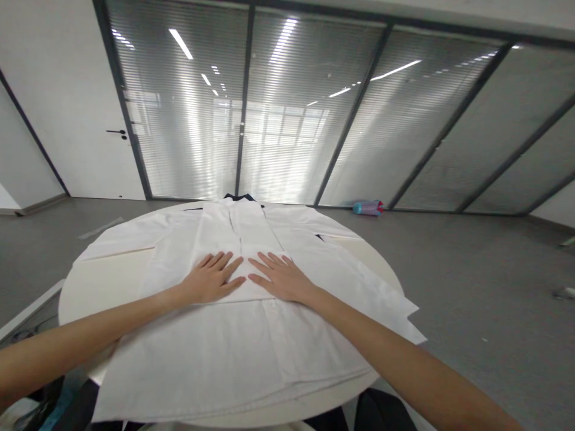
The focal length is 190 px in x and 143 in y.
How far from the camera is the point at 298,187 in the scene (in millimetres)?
6706

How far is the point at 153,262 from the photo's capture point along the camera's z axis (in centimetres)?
39.9

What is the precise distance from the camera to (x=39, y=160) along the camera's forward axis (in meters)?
1.55

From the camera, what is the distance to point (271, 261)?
1.515 ft

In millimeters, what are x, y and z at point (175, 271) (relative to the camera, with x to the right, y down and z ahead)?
(-254, 169, 390)

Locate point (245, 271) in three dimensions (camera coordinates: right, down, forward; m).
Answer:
(-0.094, 0.163, 0.405)

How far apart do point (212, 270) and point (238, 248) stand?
0.379 ft

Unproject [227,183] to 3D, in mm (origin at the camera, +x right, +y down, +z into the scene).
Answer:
(-1697, -1197, 5115)

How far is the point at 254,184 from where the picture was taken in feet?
17.22

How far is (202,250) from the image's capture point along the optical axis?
18.08 inches

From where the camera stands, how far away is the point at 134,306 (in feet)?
0.85

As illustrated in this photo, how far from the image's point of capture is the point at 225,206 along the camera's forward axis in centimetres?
69.0

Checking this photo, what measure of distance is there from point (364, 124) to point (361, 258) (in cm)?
363.7

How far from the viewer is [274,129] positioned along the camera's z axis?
6.89 metres

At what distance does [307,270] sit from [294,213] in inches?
13.33
